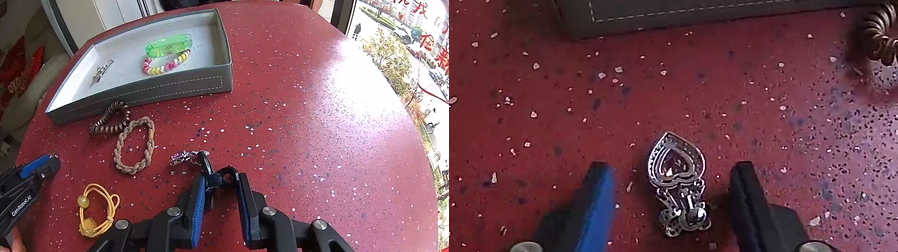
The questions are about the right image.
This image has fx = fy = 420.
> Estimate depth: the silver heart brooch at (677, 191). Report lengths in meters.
0.123 m.
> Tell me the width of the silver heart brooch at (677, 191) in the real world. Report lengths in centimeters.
1.6 cm.
